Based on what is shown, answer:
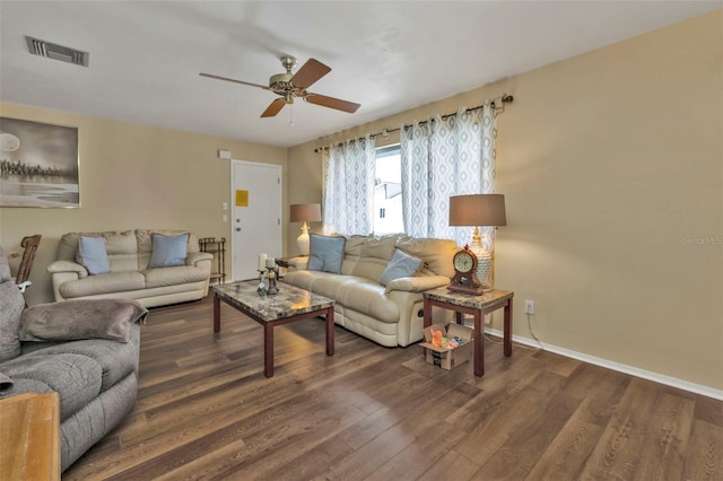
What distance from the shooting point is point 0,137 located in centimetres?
370

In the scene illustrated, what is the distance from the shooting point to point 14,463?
2.25ft

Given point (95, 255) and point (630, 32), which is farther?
point (95, 255)

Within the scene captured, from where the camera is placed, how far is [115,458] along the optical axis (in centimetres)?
153

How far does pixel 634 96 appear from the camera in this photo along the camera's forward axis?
2.36 metres

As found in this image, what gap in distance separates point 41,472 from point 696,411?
291 centimetres

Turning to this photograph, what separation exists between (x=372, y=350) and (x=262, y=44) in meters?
2.51

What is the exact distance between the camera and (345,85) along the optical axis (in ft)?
10.4

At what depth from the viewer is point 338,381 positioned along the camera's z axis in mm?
2275

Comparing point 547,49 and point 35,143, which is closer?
point 547,49

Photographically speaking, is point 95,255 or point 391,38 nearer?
point 391,38

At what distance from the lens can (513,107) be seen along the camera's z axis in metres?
2.97

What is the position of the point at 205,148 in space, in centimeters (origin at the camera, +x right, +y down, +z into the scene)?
(-238, -140, 511)

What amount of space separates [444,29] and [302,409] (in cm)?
259

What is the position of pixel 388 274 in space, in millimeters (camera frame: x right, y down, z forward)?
(255, 331, 3223)

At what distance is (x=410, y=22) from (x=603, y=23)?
126 centimetres

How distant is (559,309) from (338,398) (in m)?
1.94

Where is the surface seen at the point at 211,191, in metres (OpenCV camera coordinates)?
(-2.33, -0.76, 5.21)

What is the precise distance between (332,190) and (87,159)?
312 centimetres

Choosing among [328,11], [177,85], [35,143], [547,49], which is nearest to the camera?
[328,11]

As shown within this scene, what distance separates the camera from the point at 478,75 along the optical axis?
294cm

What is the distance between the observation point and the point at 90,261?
12.6 feet

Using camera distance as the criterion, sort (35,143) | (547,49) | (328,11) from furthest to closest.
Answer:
1. (35,143)
2. (547,49)
3. (328,11)
